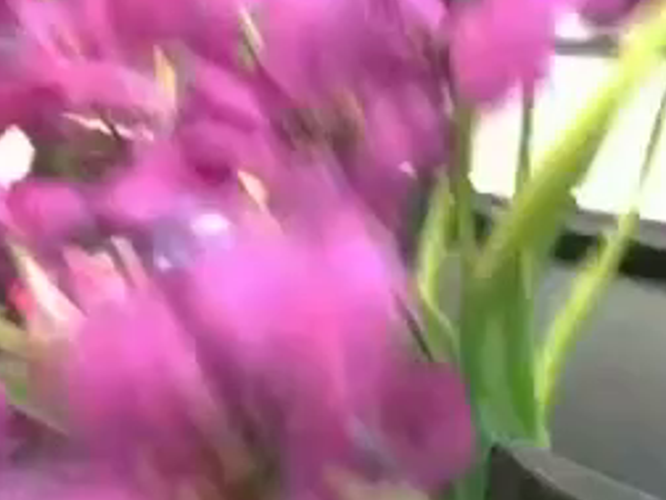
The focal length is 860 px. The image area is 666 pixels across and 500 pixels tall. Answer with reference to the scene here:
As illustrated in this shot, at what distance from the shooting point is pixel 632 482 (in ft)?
1.31

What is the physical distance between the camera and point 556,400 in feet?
1.47

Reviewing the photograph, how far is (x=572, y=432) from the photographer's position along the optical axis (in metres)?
0.43

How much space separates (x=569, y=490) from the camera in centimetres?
9.0

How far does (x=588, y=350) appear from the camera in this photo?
46.4 centimetres

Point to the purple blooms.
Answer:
(223,387)

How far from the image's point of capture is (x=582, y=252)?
0.50 metres

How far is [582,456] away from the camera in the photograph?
0.42 meters
